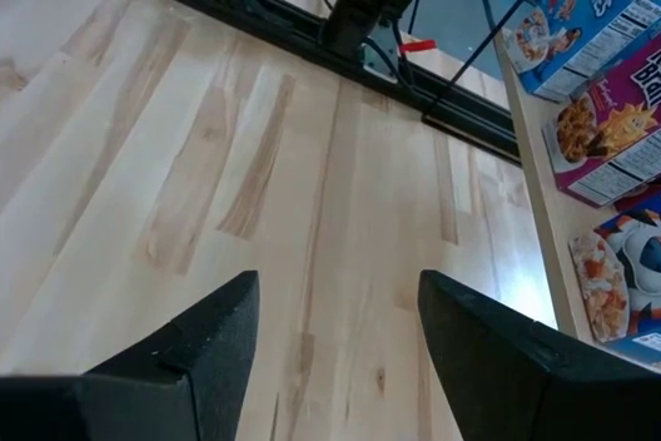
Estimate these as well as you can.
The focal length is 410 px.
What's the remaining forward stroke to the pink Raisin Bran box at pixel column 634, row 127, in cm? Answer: 17.2 cm.
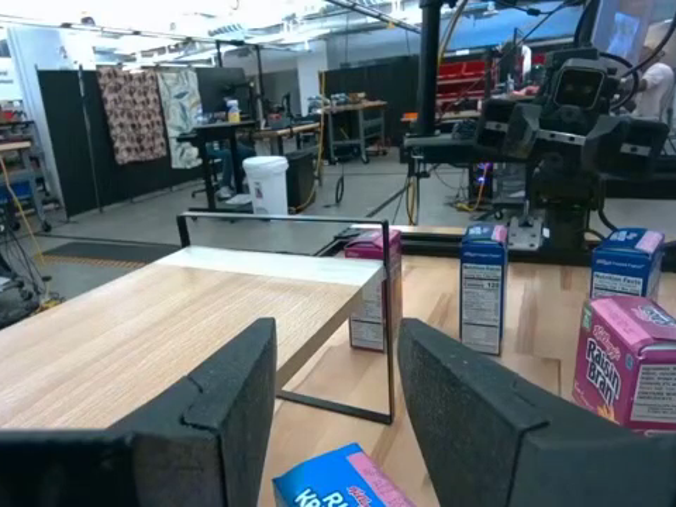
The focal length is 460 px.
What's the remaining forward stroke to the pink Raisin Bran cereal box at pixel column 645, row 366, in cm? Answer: 11.5 cm.
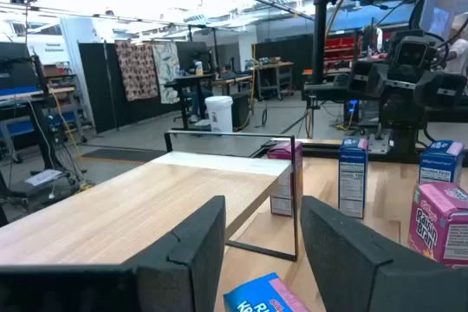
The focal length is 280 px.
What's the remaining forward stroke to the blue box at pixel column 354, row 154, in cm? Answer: 32.5 cm.
